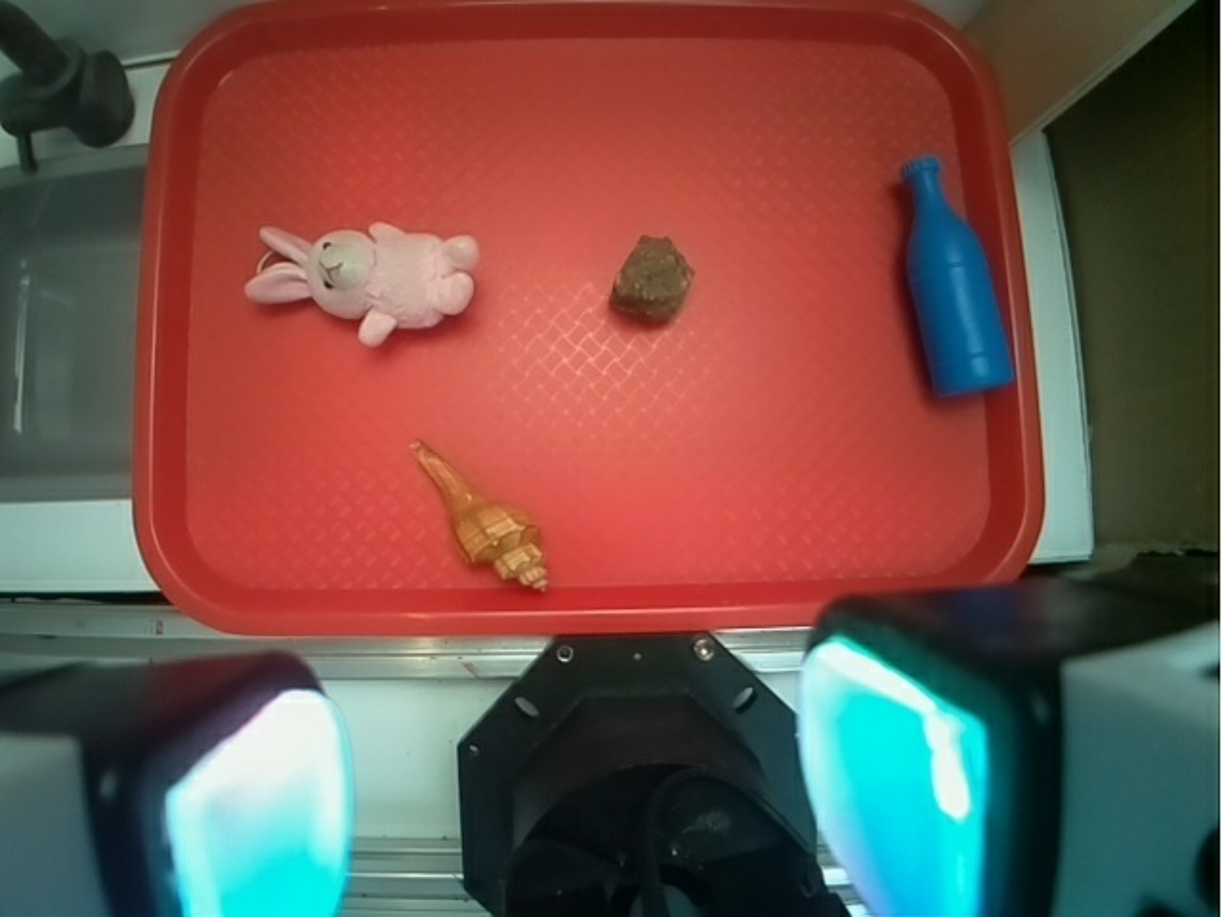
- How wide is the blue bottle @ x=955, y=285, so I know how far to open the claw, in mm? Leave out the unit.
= 35
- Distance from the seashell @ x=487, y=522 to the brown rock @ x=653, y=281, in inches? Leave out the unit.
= 4.7
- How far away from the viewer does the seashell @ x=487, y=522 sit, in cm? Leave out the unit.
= 25.9
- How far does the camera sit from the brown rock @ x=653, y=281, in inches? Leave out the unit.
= 10.2
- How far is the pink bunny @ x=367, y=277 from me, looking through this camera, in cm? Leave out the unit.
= 25.5
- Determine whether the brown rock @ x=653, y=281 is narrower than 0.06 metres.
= yep
